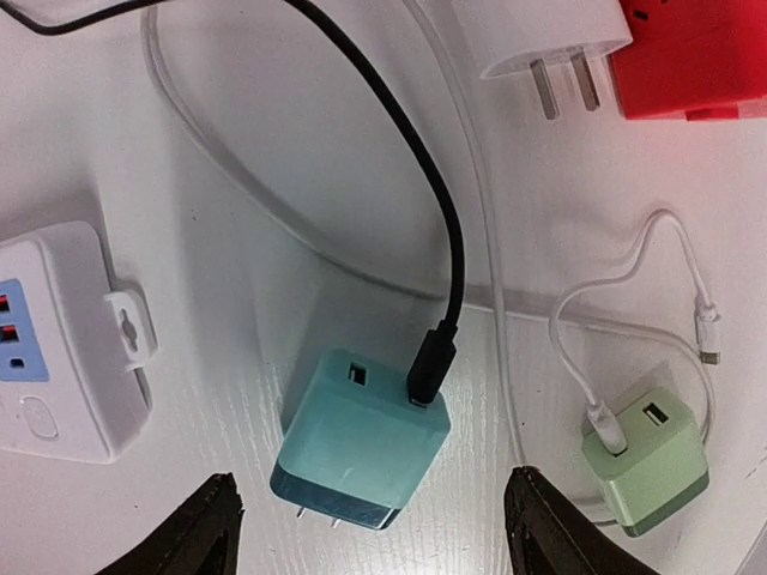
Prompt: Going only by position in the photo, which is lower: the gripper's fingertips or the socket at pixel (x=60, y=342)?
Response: The gripper's fingertips

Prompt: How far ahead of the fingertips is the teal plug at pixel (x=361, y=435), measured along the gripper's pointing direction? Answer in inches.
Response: Roughly 0.7 inches

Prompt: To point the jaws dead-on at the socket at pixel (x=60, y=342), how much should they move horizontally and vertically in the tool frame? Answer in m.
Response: Left: 0.094 metres; up: 0.030 metres

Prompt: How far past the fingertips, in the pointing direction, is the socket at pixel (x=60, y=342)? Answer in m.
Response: Roughly 0.022 metres

